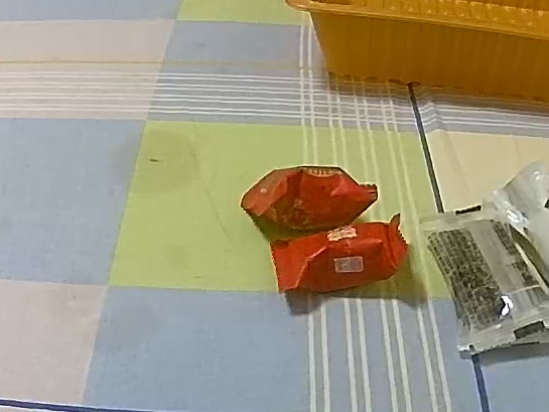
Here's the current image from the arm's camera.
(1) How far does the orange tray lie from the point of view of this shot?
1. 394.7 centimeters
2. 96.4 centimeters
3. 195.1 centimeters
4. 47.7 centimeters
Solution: 4. 47.7 centimeters
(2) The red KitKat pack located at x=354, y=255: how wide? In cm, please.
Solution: 2.9 centimeters.
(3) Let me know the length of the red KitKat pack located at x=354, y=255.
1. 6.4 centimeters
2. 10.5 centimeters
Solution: 1. 6.4 centimeters
